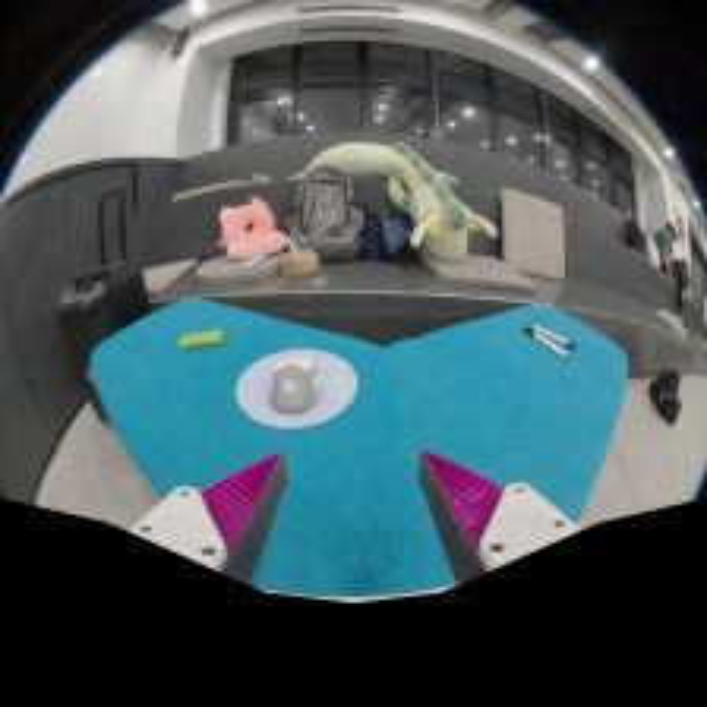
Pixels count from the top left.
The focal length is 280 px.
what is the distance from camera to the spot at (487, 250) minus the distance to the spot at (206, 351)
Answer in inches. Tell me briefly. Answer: By about 30.6 in.
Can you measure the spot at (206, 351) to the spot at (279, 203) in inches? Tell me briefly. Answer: That's roughly 38.4 in.
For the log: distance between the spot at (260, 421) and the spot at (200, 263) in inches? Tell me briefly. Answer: It comes to 49.4 in.
